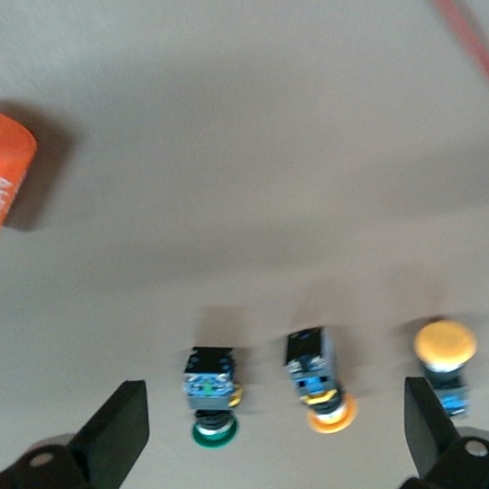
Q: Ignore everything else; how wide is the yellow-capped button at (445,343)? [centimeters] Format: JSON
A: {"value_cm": 4.0}
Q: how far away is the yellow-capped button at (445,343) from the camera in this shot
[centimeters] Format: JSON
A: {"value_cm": 30.8}
